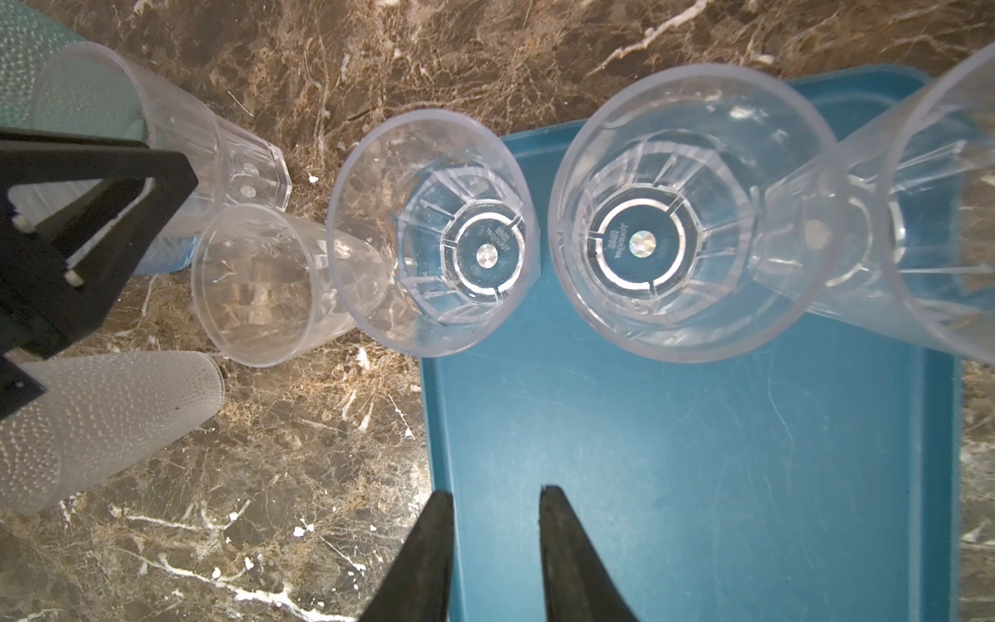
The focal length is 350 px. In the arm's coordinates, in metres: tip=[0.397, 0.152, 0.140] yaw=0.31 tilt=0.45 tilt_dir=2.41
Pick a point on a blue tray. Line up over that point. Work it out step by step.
Blue tray: at (758, 478)
Spot straight below the gripper: (545, 383)
Offset right in the image ~ 0.117 m
Offset up in the image ~ -0.042 m
Image right, in the arm's axes = (cos(yaw), sin(yaw)) = (cos(0.31), sin(0.31)) = (0.952, 0.305)
Image up, in the arm's axes = (-sin(yaw), cos(yaw)) = (-0.305, 0.952)
Move = offset right * image right + offset up * image up = 0.117 * (0.952, 0.305) + (-0.042) * (-0.305, 0.952) = (0.124, -0.004) m
New position = tip + move = (0.397, 0.152) + (0.124, -0.004) = (0.521, 0.148) m
Distance to move = sqrt(0.124**2 + (-0.004)**2) = 0.124 m
Lined up to begin with (within 0.02 m)? 0.124 >= 0.02, so no
